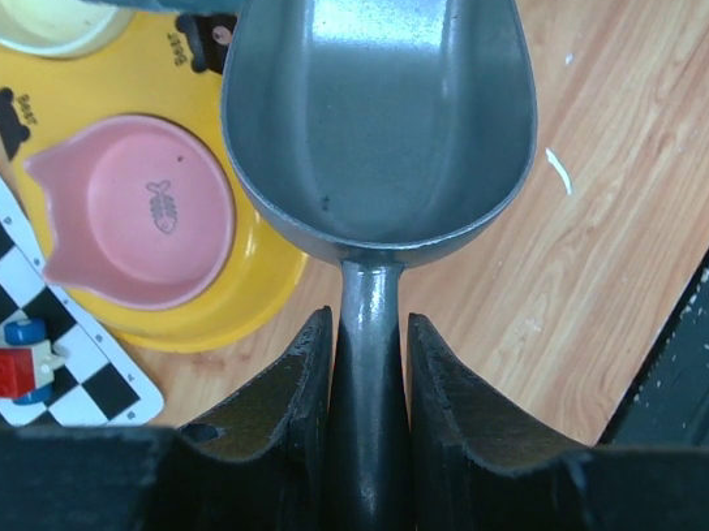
The camera depth at the point at (102, 483) is 3.3 cm.
Of the point at (372, 431) and the point at (635, 355), the camera is closer to the point at (372, 431).
Seen from the camera, the point at (153, 215) lies at a depth of 39.8 cm.
The depth of the point at (352, 331) is 12.3 cm.
The distance from the camera to the point at (392, 12) is 17.4 cm.
In this image, the depth of the point at (532, 350) is roughly 39.1 cm.
